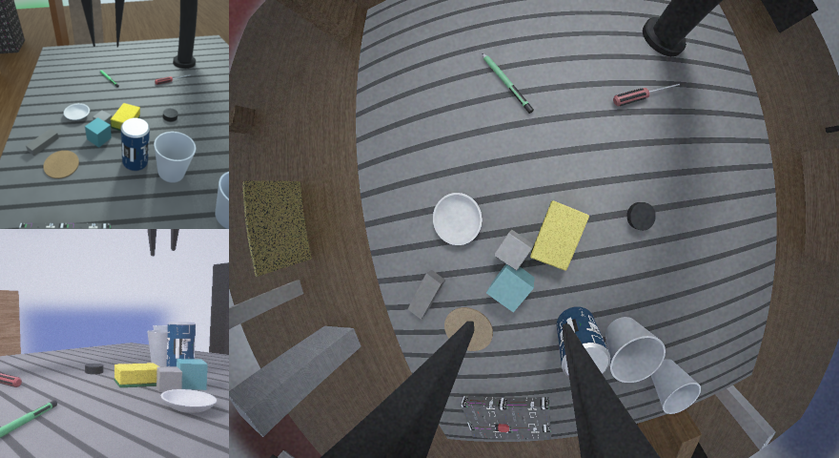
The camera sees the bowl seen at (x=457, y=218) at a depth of 38 centimetres.
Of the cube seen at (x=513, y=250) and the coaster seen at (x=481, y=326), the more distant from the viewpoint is the coaster.
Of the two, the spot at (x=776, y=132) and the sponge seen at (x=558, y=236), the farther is the spot at (x=776, y=132).
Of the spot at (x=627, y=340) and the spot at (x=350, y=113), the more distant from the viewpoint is the spot at (x=350, y=113).
